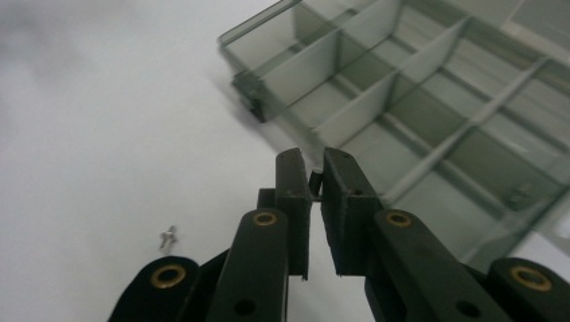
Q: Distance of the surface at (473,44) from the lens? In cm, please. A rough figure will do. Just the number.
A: 19
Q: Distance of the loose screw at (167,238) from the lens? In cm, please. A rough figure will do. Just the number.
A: 18
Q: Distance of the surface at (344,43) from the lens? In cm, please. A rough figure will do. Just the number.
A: 19
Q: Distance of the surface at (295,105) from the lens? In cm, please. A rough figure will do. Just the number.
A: 21
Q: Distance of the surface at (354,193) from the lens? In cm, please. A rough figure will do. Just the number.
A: 8
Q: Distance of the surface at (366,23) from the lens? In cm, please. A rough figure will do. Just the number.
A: 20
